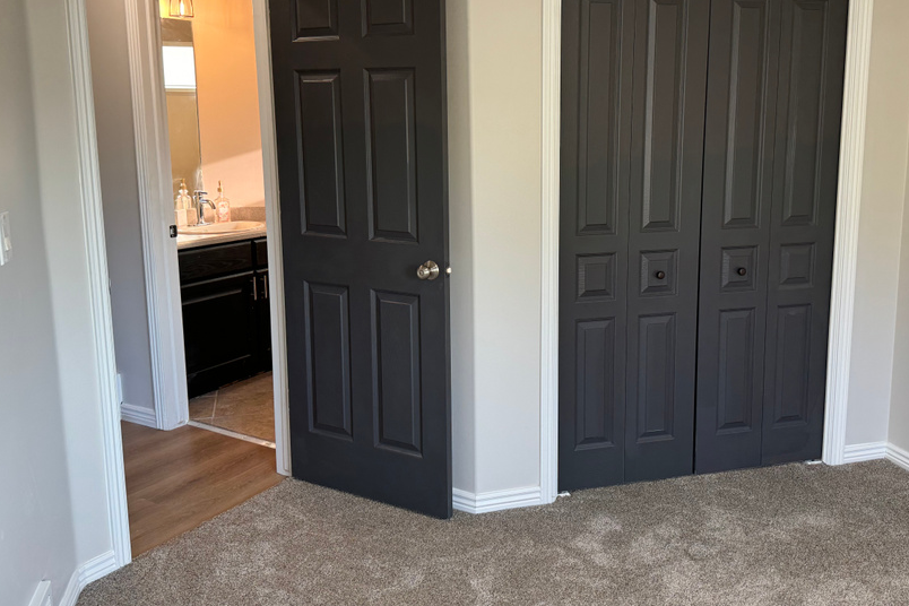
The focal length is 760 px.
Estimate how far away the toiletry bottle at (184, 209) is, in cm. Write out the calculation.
Edges: (181, 181), (186, 227)
Physical size ≈ 27.6 cm
Apparent size = √((186 - 181)² + (227 - 181)²) = 46 px
Depth = focal length × physical size / apparent size = 760 × 27.6 / 46 = 456.0 cm
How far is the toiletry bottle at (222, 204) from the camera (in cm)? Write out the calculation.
Edges: (220, 181), (224, 222)
Physical size ≈ 25.5 cm
Apparent size = √((224 - 220)² + (222 - 181)²) = 41 px
Depth = focal length × physical size / apparent size = 760 × 25.5 / 41 = 472.7 cm
